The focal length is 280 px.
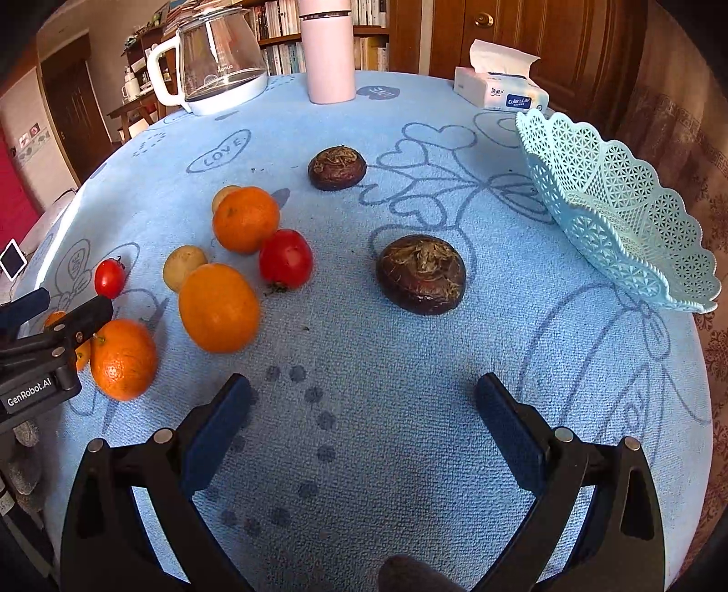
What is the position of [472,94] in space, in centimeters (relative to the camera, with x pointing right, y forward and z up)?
(15.9, 29.9, 29.2)

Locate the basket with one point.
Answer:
(609, 201)

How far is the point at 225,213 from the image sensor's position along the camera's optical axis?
0.13 meters

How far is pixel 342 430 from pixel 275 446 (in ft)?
0.09

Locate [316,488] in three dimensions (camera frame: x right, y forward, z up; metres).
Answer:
(-0.017, 0.086, -0.071)

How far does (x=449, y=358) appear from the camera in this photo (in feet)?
0.39

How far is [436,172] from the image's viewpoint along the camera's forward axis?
0.639ft

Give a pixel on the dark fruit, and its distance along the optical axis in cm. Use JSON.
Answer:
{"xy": [420, 273], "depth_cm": 11.8}

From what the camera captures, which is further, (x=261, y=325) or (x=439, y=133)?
(x=439, y=133)

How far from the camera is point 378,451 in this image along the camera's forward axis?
9.6cm

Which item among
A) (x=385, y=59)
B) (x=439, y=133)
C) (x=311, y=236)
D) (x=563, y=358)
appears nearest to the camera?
(x=563, y=358)

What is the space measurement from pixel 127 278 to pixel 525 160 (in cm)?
27.9

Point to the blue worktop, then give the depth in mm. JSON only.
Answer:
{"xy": [409, 387], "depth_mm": 111}

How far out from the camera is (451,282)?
0.389ft

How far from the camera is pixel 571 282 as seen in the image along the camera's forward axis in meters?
0.14

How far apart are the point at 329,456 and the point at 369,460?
15 millimetres

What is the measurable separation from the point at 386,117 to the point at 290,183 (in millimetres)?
149

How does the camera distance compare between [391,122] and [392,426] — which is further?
[391,122]

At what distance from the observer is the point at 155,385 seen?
108 millimetres

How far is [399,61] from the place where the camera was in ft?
2.42
